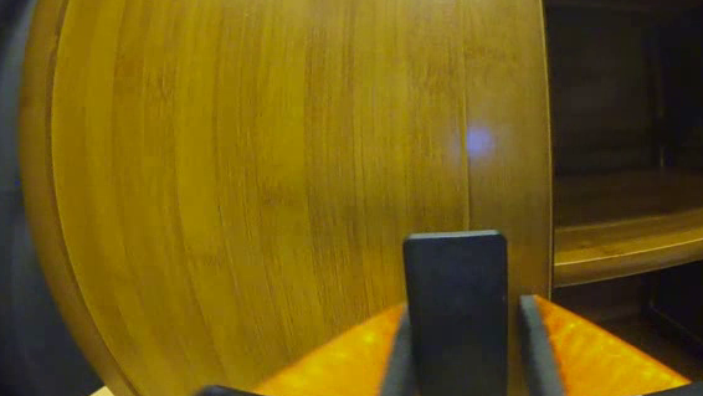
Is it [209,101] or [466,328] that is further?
[209,101]

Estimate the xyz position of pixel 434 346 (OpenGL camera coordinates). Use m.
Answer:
(0.023, -0.056, -0.121)

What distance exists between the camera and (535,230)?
14.2 centimetres

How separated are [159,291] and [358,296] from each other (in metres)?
0.10

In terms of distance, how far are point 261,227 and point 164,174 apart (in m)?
0.05

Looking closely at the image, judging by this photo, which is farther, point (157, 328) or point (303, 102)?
point (157, 328)

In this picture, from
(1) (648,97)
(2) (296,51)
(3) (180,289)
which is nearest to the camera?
(2) (296,51)

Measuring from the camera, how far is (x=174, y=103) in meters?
0.16

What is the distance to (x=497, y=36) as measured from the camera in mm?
132

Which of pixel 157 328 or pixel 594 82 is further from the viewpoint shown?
pixel 594 82

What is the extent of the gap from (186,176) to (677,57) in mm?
548

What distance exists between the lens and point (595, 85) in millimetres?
426

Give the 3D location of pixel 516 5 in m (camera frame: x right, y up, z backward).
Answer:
(0.062, 0.085, -0.128)

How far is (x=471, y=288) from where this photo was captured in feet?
0.38

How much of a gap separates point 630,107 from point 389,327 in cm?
49.9

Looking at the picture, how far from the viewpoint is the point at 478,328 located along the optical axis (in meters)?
0.12

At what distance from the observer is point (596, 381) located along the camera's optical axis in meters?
0.07

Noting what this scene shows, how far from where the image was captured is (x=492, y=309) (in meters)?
0.12

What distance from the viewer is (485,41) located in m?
0.13

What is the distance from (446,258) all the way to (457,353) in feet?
0.12

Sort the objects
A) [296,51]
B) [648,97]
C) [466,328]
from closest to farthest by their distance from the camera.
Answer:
1. [466,328]
2. [296,51]
3. [648,97]

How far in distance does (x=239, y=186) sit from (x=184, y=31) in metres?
0.08

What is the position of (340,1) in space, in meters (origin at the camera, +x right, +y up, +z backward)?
(-0.008, 0.087, -0.141)
